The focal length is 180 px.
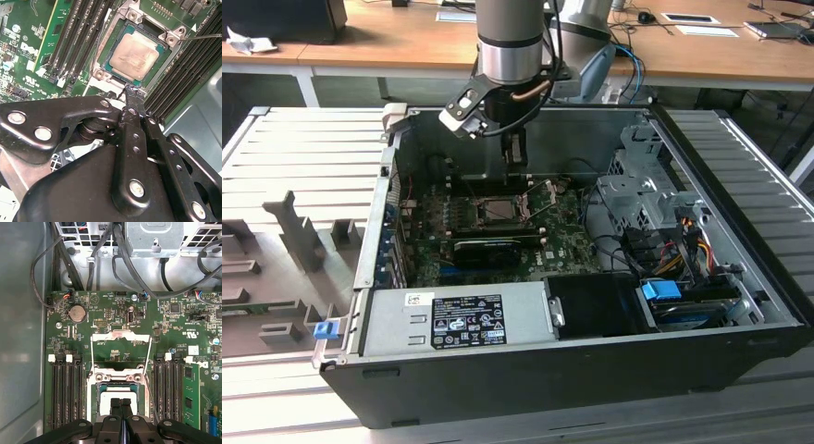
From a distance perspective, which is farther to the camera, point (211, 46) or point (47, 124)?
point (211, 46)

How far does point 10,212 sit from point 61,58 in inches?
8.40

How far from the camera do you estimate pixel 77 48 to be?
197 millimetres

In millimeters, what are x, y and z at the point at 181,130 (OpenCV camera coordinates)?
(86, 23, 220)

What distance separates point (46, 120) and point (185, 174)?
0.07 m

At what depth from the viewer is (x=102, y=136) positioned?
4.41 inches

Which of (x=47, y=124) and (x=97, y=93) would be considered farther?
(x=97, y=93)

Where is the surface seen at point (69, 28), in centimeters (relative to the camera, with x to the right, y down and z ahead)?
(-4.2, -8.3, 18.5)

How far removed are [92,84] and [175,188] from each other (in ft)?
0.52

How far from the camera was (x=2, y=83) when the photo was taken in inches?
9.05

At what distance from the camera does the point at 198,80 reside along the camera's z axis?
207 millimetres

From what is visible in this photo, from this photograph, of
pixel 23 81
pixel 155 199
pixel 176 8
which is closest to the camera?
pixel 155 199

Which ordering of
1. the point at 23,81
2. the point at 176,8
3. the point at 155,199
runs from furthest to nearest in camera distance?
the point at 23,81
the point at 176,8
the point at 155,199

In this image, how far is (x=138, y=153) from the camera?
0.08 meters

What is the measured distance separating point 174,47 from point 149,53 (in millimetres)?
27

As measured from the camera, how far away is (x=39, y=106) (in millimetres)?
82

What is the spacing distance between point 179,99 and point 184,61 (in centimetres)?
4.8

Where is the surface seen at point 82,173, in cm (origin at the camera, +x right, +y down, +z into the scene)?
(-1.0, 2.2, 6.5)

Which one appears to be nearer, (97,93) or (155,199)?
(155,199)

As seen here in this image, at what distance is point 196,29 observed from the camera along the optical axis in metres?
0.18

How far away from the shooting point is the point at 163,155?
0.290ft

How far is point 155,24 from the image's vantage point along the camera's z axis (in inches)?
7.03

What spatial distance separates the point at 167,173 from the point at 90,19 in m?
0.16
